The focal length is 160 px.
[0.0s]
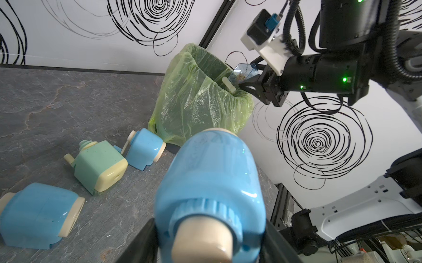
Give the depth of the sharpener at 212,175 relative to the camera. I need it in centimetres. 7.1 cm
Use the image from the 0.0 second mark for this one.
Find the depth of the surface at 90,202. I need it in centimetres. 28.7 cm
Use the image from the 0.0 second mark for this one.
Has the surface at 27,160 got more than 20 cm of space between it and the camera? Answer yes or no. yes
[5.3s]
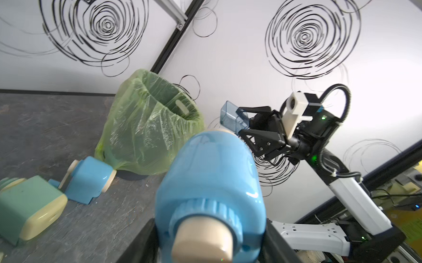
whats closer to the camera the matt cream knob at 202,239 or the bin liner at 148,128 the matt cream knob
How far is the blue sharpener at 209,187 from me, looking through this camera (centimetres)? 6.9 cm
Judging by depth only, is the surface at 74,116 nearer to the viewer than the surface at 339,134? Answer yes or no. yes
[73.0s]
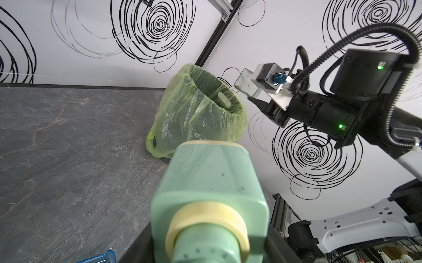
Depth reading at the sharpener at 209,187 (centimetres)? 7.1 cm
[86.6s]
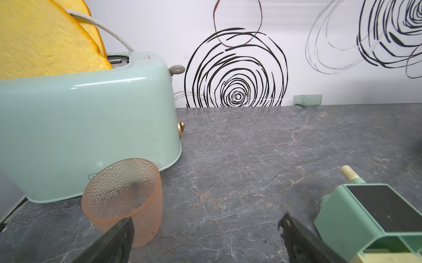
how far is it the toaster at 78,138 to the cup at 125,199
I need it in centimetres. 9.1 cm
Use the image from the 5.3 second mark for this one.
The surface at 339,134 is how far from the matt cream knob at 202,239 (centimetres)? 81.7 cm
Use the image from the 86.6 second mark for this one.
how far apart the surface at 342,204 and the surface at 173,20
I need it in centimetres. 45.5 cm
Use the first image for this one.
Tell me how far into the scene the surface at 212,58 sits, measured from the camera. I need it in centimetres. 47.3 cm
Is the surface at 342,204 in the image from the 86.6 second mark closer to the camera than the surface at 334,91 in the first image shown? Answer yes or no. yes
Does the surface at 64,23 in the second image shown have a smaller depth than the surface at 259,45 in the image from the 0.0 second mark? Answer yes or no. no
